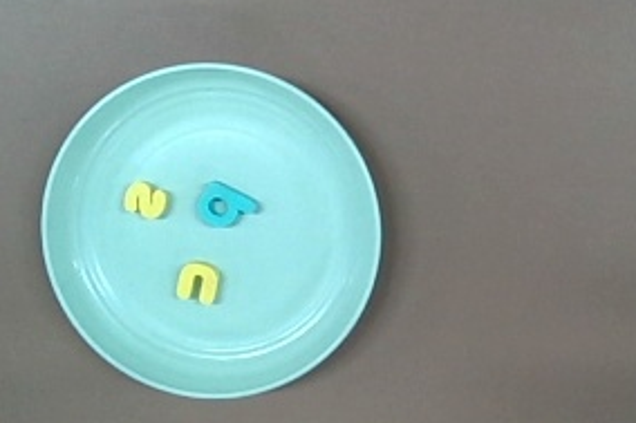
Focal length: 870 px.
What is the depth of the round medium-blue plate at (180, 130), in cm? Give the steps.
Actual span ≈ 19.9 cm
Edge pixels: (43, 231), (379, 231)
Span in pixels = 379 − 43 = 336 px
Distance from the camera = focal length × actual span / span in pixels = 870 × 19.9 / 336 = 51.5 cm
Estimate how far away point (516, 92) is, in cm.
52.1
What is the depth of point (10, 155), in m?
0.528
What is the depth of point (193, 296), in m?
0.531
